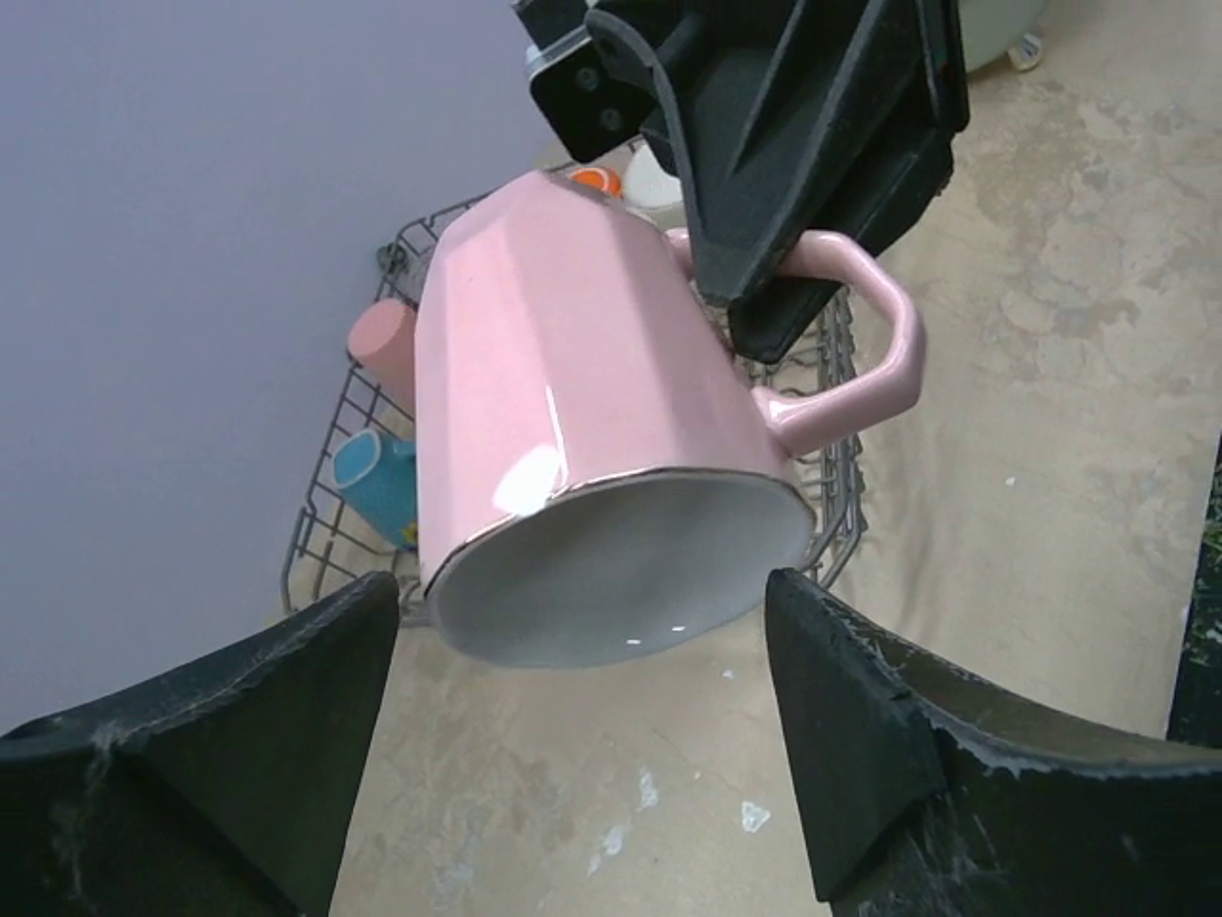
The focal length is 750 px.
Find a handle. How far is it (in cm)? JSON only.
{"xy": [816, 421], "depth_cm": 14.6}
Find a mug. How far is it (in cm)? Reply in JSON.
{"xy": [613, 507], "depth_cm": 15.8}
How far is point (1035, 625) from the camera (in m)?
0.408
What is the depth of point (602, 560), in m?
0.165
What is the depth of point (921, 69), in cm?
17.5
